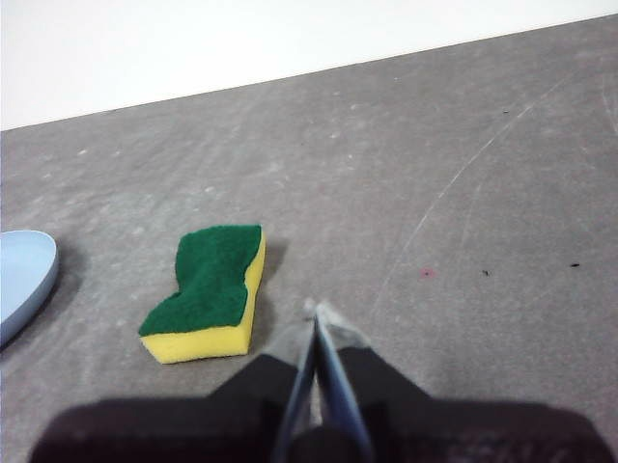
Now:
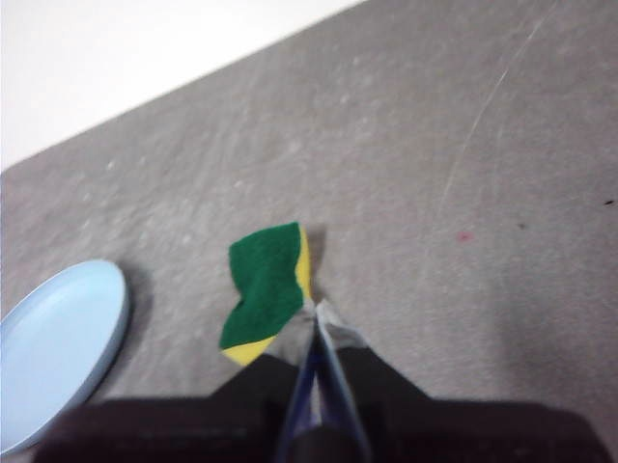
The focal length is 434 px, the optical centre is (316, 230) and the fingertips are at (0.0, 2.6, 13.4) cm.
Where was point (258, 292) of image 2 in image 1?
[199, 284]
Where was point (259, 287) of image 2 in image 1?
[201, 279]
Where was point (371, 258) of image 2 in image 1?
[327, 278]
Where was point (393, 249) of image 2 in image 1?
[353, 273]
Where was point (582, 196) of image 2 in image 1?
[550, 255]
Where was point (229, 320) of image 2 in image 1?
[158, 308]
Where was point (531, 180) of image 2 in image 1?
[501, 234]
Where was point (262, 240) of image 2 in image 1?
[218, 235]
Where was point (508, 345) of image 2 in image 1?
[453, 384]
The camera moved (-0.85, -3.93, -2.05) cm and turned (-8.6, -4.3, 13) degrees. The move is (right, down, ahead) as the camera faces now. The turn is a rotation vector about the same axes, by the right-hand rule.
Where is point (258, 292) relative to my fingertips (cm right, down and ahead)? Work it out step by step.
Match in image 1: (199, 284)
Lens distortion: small
Corrected for the turn = (199, 284) rotated by (8.6, 4.3, -13) degrees = (242, 239)
Disparity in y = 239 - 292 = -53 px
Pixels from centre = 239 - 230 = 9 px
Depth = (focal length * move down - pixels from centre * move ahead) / disparity = (434 * (-3.93) - 9 * (-2.05)) / (-53) = (-1705.62 - (-18.45)) / (-53) = -1687.17 / (-53) = 31.8 cm
Right of the camera = (x - centre x) * depth / focal length = (258 - 316) * 31.8 / 434 = -4.2 cm
Down from the camera = (y - centre y) * depth / focal length = (292 - 230) * 31.8 / 434 = 4.5 cm
Offset = (right, down, depth) - fingertips = (-4.2, 4.5, 31.8) - (0.0, 2.6, 13.4) = (-4.2, 1.9, 18.4) cm
Would closing now pinch that exact spot? no
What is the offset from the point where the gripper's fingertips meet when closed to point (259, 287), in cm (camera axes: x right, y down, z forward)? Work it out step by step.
Match in image 1: (201, 279)
Lens distortion: small
Corrected for the turn = (201, 279) rotated by (8.6, 4.3, -13) degrees = (242, 234)
Disparity in y = 234 - 287 = -53 px
Pixels from centre = 234 - 230 = 4 px
Depth = (focal length * move down - pixels from centre * move ahead) / disparity = (434 * (-3.93) - 4 * (-2.05)) / (-53) = (-1705.62 - (-8.2)) / (-53) = -1697.42 / (-53) = 32.0 cm
Right of the camera = (x - centre x) * depth / focal length = (259 - 316) * 32.0 / 434 = -4.2 cm
Down from the camera = (y - centre y) * depth / focal length = (287 - 230) * 32.0 / 434 = 4.2 cm
Offset = (right, down, depth) - fingertips = (-4.2, 4.2, 32.0) - (0.0, 2.6, 13.4) = (-4.2, 1.6, 18.6) cm
Would closing now pinch that exact spot? no
